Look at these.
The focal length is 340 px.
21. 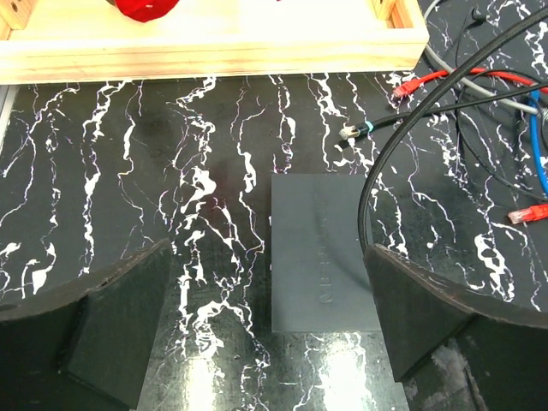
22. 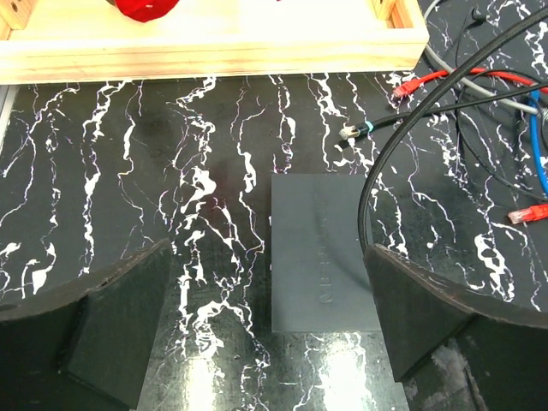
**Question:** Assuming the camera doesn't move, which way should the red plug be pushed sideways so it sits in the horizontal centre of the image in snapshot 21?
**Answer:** left

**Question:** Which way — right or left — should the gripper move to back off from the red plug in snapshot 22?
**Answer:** left

